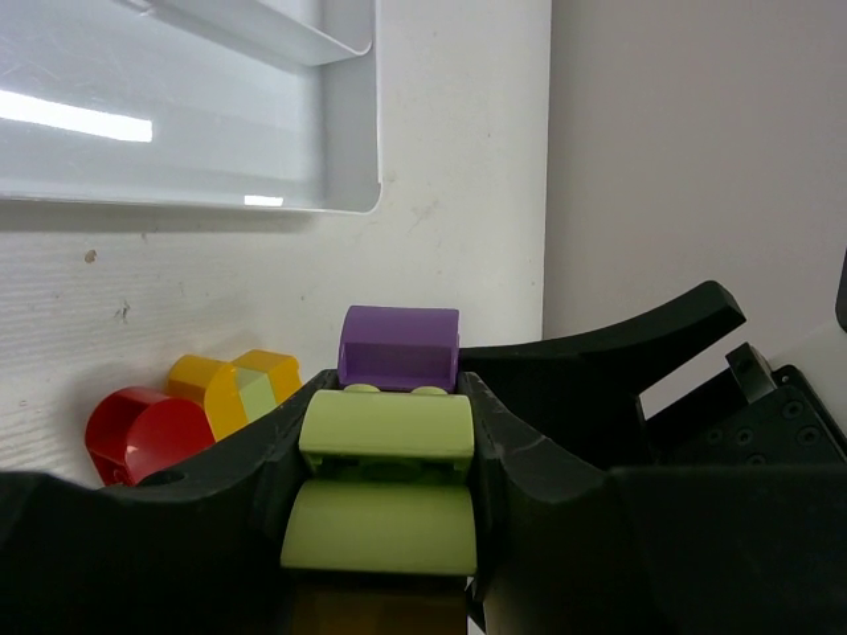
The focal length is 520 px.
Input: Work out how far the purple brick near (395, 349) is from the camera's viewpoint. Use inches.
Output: Approx. 5.6 in.
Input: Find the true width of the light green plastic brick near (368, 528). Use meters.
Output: Approx. 0.016 m.
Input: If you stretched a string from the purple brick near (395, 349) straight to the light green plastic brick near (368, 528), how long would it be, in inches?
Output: Approx. 2.4 in.
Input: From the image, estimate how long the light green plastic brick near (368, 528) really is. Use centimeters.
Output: Approx. 3.1 cm.
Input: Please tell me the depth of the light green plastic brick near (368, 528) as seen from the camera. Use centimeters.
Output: Approx. 8.5 cm.
